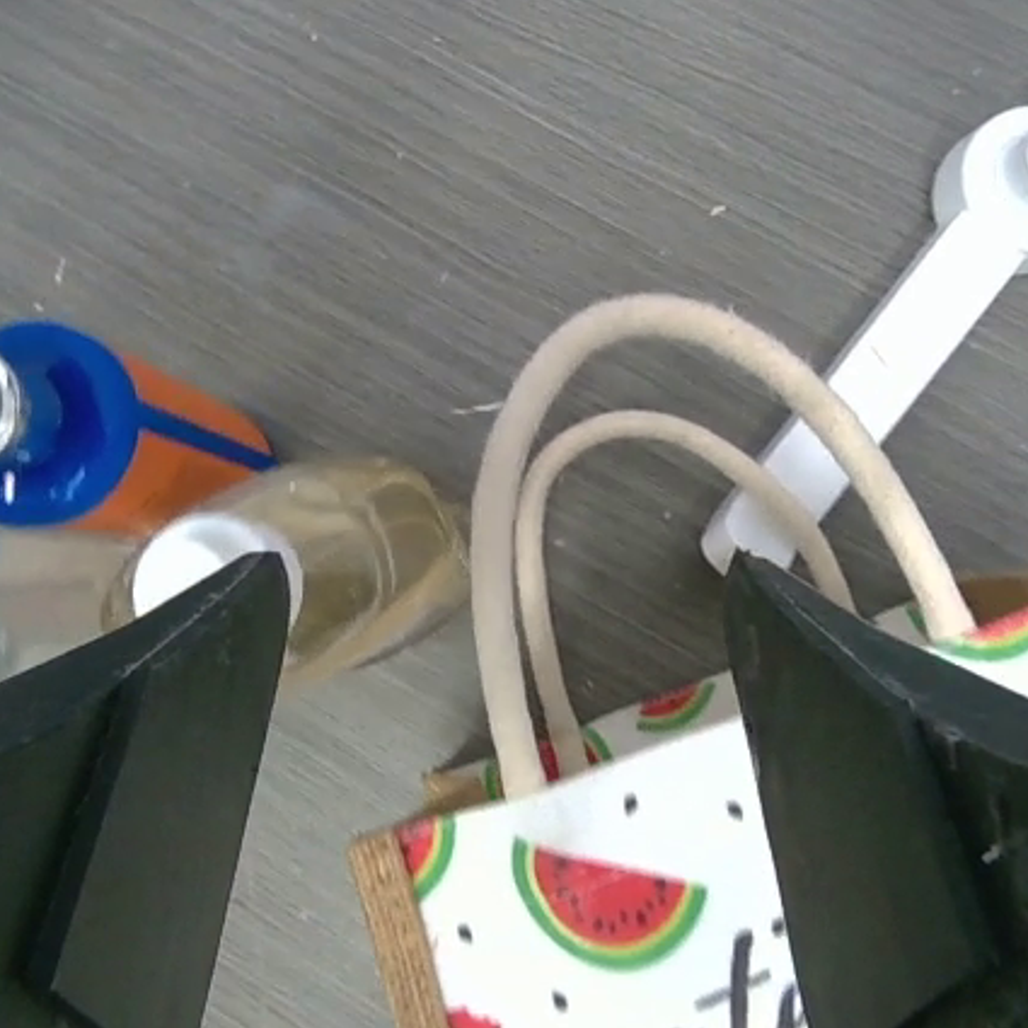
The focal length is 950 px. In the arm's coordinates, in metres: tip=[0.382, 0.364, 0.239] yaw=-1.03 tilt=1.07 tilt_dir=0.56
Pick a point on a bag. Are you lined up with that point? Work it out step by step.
Bag: at (603, 901)
Where the gripper would land, going straight down: (520, 606)
Error right in the image ≈ 0.021 m
Error up in the image ≈ -0.071 m
Image right, in the arm's axes = (cos(yaw), sin(yaw)) = (cos(-1.03), sin(-1.03)) = (0.515, -0.857)
Image up, in the arm's axes = (-sin(yaw), cos(yaw)) = (0.857, 0.515)
Move = error right * image right + error up * image up = 0.021 * (0.515, -0.857) + (-0.071) * (0.857, 0.515) = (-0.050, -0.055) m
Goal = tip + move = (0.382, 0.364) + (-0.050, -0.055) = (0.332, 0.309) m
Distance to move = sqrt((-0.050)^2 + (-0.055)^2) = 0.074 m
Lined up (within 0.02 m)? 0.074 >= 0.02, so no
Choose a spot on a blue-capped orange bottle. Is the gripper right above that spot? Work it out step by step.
Blue-capped orange bottle: at (49, 429)
Where the gripper would land, going straight down: (520, 606)
Error right in the image ≈ -0.115 m
Error up in the image ≈ 0.041 m
Image right, in the arm's axes = (cos(yaw), sin(yaw)) = (cos(-1.03), sin(-1.03)) = (0.515, -0.857)
Image up, in the arm's axes = (-sin(yaw), cos(yaw)) = (0.857, 0.515)
Move = error right * image right + error up * image up = -0.115 * (0.515, -0.857) + 0.041 * (0.857, 0.515) = (-0.024, 0.120) m
Goal = tip + move = (0.382, 0.364) + (-0.024, 0.120) = (0.358, 0.484) m
Distance to move = sqrt((-0.024)^2 + 0.120^2) = 0.122 m
Lined up (within 0.02 m)? 0.122 >= 0.02, so no
